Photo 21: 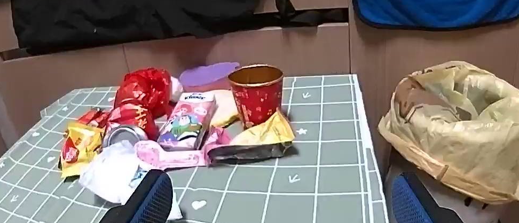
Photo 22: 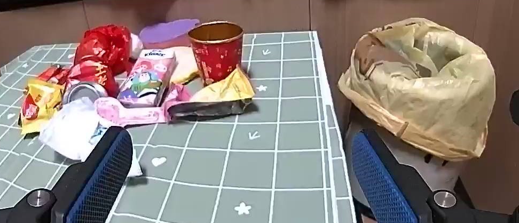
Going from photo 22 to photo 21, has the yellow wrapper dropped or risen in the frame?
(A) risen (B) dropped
(B)
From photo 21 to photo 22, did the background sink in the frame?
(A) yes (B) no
(B)
